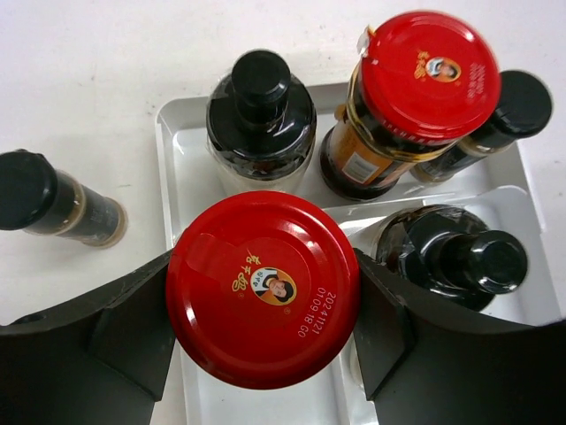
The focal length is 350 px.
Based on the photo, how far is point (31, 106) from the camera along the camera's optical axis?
0.28 meters

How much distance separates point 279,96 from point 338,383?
0.21 metres

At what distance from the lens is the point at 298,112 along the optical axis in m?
0.17

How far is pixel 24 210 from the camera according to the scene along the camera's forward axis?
0.547 ft

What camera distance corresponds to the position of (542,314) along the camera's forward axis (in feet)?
0.83

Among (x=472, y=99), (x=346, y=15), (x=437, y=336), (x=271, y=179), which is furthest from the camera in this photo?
(x=346, y=15)

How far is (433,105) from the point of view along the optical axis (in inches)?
6.02

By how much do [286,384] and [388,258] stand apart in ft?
0.28

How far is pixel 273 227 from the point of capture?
0.389 feet

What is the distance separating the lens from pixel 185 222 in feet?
0.89

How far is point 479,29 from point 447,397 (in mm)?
373

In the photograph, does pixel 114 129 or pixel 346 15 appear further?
pixel 346 15

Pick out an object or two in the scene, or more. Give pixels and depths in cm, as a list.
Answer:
- slim dark black-capped shaker [53, 199]: 17.3 cm
- round red lid [263, 288]: 11.5 cm
- black knob cap [261, 115]: 15.4 cm

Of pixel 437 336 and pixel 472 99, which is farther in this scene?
pixel 472 99

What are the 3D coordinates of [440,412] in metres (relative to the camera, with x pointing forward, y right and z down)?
(0.068, 0.033, 0.039)

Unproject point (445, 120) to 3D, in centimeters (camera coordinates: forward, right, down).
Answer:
(15.2, 7.5, -4.3)

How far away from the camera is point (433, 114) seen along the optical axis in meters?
0.15

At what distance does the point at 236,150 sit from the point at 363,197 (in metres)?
0.13
